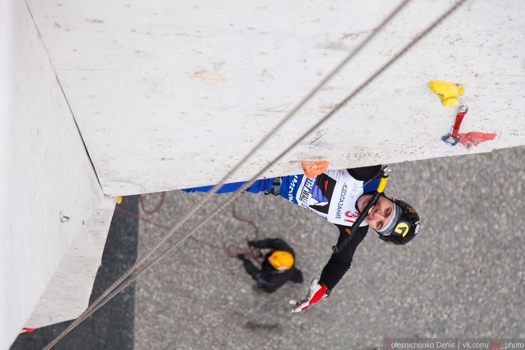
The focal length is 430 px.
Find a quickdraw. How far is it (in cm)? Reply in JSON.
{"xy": [455, 128], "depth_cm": 155.6}
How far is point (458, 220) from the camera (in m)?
3.384
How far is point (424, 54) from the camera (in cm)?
132.6
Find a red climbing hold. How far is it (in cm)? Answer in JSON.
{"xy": [474, 139], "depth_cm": 161.6}
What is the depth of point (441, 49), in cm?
131.8
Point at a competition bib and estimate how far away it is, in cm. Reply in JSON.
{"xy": [328, 194], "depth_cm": 223.0}
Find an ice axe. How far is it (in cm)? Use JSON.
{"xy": [364, 210], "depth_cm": 216.2}
